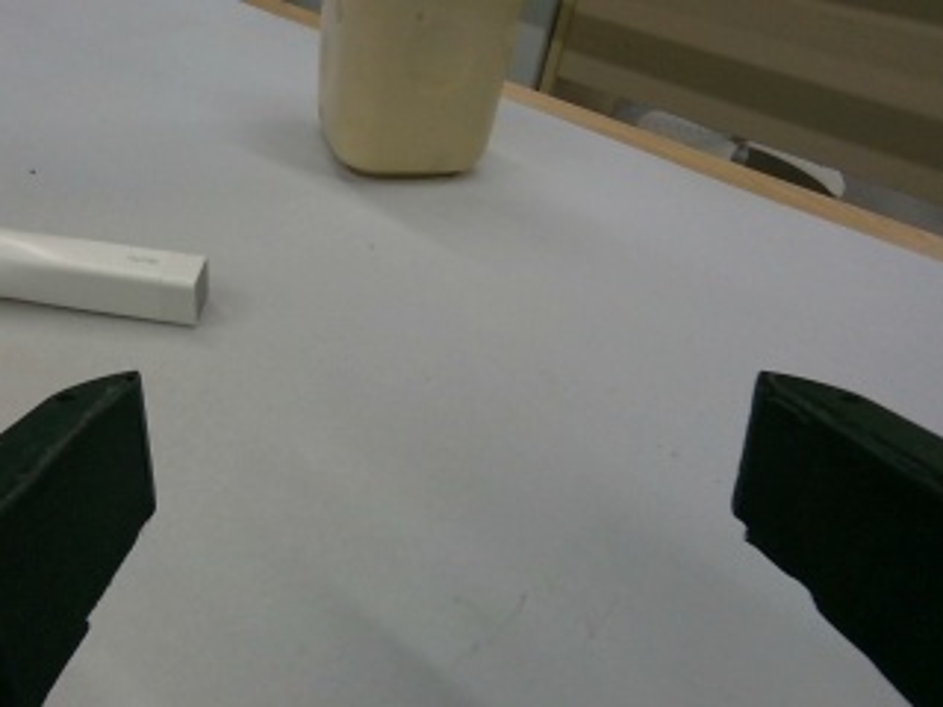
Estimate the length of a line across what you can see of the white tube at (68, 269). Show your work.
Physical size ≈ 2.2 cm
Endpoints: (63, 304), (73, 239)
Apparent size = √((73 − 63)² + (304 − 239)²) = 66 px
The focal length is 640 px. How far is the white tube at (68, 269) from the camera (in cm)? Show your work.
Depth = focal length × physical size ÷ apparent size = 640 × 2.2 ÷ 66 = 21.3 cm
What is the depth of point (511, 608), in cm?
16.1
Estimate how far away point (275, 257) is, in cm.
26.5
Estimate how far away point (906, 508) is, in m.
0.069
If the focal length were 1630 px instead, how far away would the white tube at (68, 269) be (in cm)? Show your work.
Depth = focal length × physical size ÷ apparent size = 1630 × 2.2 ÷ 66 = 54.3 cm
